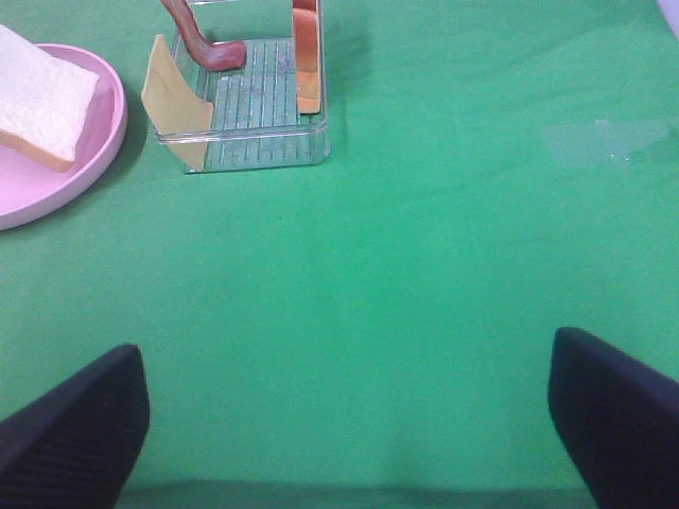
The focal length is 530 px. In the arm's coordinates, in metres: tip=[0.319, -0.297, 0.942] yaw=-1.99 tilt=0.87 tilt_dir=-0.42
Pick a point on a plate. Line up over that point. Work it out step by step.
Plate: at (34, 190)
Spot straight below the gripper: (331, 468)
Gap right in the image ≈ -0.240 m
Gap up in the image ≈ 0.211 m
Image right, in the arm's axes = (cos(yaw), sin(yaw)) = (cos(-1.99), sin(-1.99)) = (-0.407, -0.913)
Image up, in the arm's axes = (-sin(yaw), cos(yaw)) = (0.913, -0.407)
Move = gap right × image right + gap up × image up = -0.240 × (-0.407, -0.913) + 0.211 × (0.913, -0.407) = (0.290, 0.133) m
Goal = tip + move = (0.319, -0.297) + (0.290, 0.133) = (0.609, -0.164) m
Distance to move = √(0.290² + 0.133²) = 0.319 m
Already lined up (within 0.02 m)? 0.319 ≥ 0.02, so no
